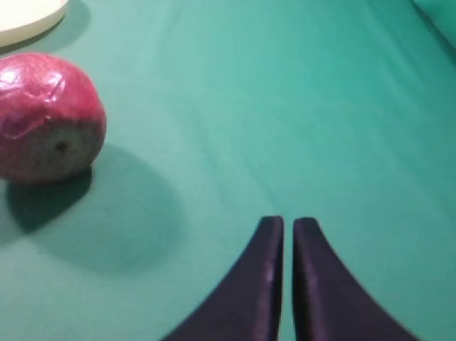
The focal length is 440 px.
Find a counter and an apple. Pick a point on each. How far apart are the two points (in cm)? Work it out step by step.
Counter: pixel (340, 96), depth ~ 40.5 cm
Apple: pixel (47, 119), depth ~ 23.5 cm
Difference across the image ~ 17.9 cm
Depth difference = 40.5 - 23.5 = 17.0 cm
Total distance = sqrt(difference across the image**2 + depth difference**2) = sqrt(17.9**2 + 17.0**2) = 24.7 cm
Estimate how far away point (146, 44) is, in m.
0.437
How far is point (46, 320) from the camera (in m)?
0.221
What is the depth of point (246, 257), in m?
0.094
